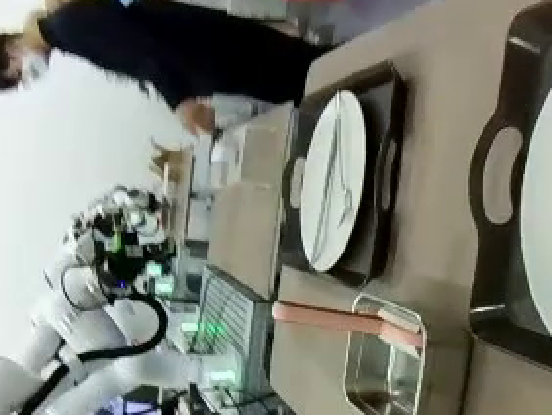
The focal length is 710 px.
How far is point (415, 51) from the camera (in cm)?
84.7
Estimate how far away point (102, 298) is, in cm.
121.2
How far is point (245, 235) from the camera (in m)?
2.49
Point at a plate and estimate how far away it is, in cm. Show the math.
Pixel: (333, 165)
Opposite edges: (324, 271), (342, 92)
Size in pixels = √((342 − 324)² + (271 − 92)²) = 180 px
Physical size ≈ 26.5 cm
Distance from the camera = focal length × physical size / size in pixels = 710 × 26.5 / 180 = 104.5 cm
